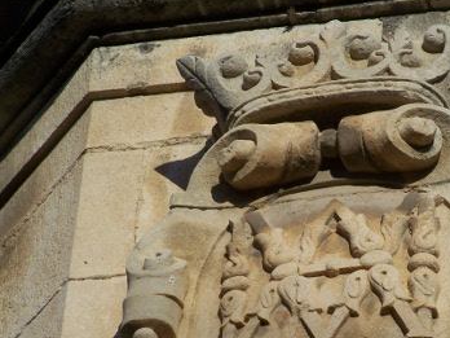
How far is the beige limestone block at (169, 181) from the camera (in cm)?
985.2
